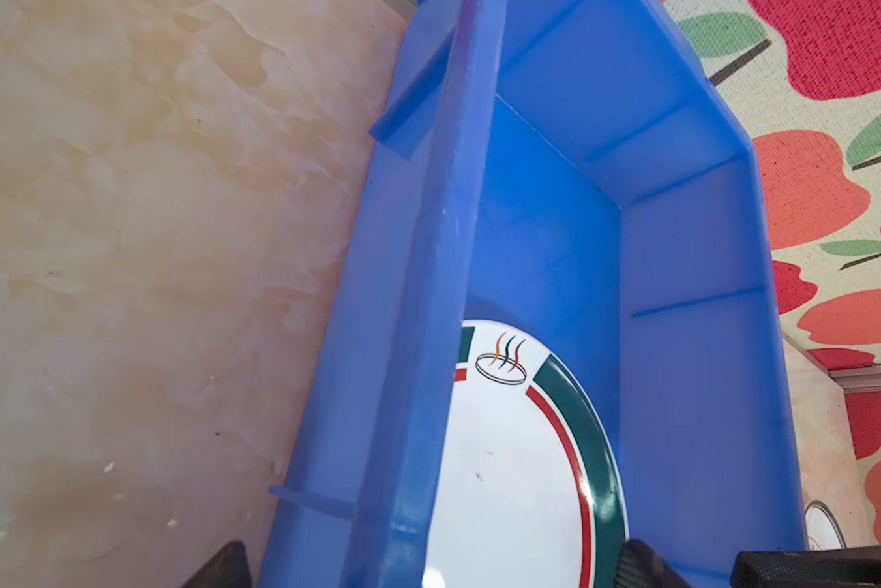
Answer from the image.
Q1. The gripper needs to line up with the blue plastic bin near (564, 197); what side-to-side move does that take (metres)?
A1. Right 0.097 m.

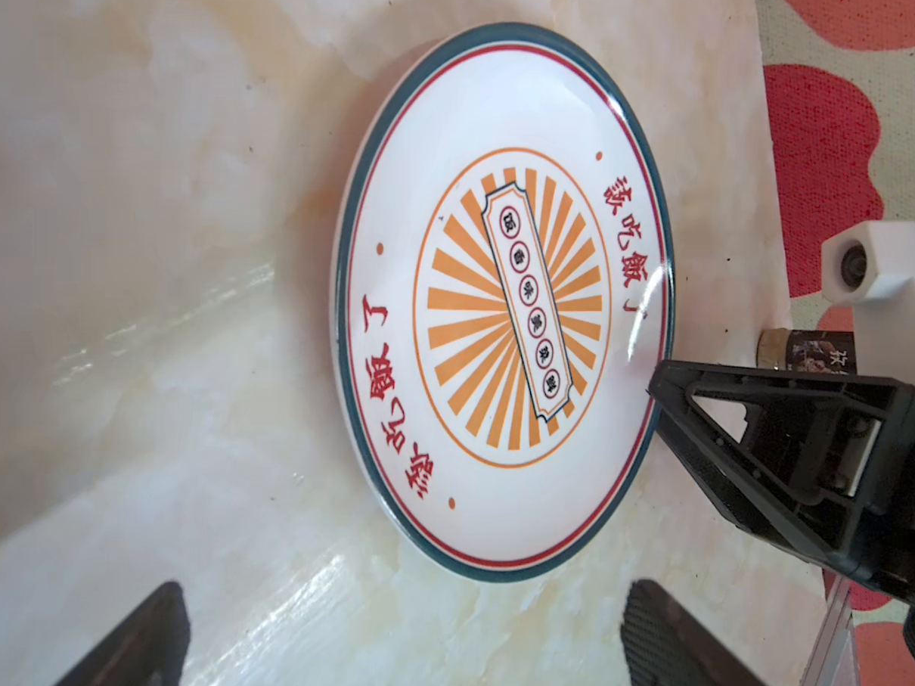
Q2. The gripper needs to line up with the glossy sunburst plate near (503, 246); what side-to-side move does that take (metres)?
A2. Right 0.037 m.

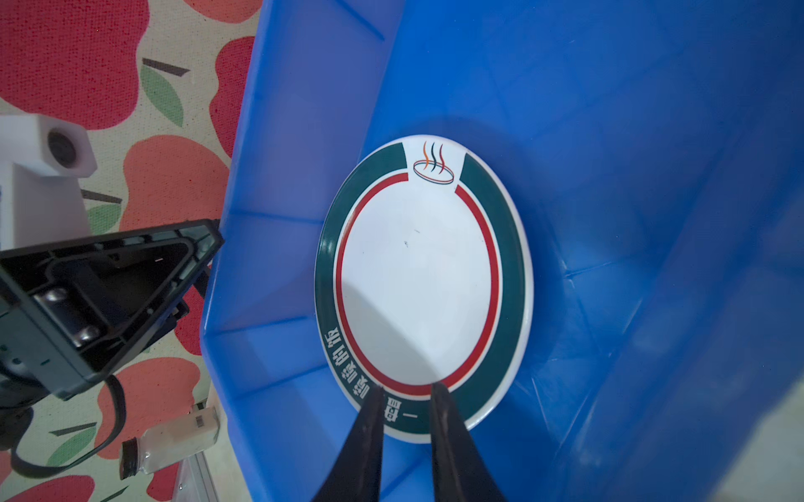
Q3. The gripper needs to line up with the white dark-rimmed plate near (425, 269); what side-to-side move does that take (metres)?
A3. Right 0.015 m.

